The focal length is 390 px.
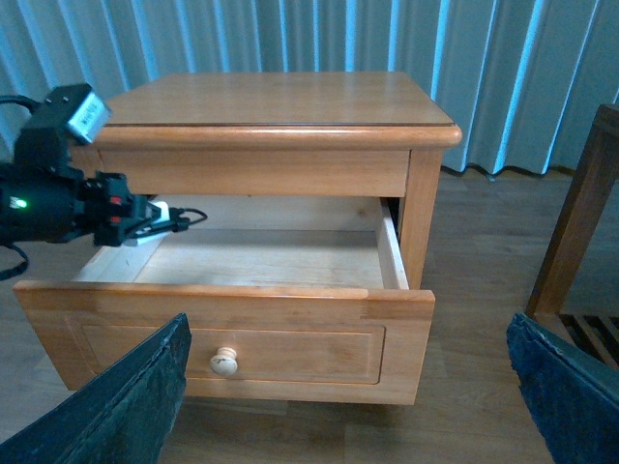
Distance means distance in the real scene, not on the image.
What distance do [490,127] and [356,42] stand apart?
58.7 centimetres

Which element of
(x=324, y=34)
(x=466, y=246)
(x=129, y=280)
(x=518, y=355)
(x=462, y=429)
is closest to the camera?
(x=518, y=355)

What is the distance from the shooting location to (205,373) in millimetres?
380

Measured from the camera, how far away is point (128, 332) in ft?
1.170

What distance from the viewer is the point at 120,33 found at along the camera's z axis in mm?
1350

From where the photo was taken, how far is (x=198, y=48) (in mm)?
1369

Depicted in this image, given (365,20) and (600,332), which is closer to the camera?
(600,332)

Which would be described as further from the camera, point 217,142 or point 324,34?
point 324,34

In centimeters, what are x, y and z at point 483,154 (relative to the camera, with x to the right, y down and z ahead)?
(67.1, -32.1, 148.9)

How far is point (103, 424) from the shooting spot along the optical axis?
6.6 centimetres

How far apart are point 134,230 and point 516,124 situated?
1.492 meters

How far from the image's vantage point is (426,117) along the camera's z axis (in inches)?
17.52

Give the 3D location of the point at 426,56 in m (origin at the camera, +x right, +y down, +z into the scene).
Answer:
(0.401, -0.626, 1.327)

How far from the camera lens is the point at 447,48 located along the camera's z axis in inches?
52.17

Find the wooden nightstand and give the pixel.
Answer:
(281, 97)

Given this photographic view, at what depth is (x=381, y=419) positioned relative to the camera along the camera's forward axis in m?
0.653

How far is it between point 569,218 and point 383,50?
937 millimetres

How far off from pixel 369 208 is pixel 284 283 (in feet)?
0.586
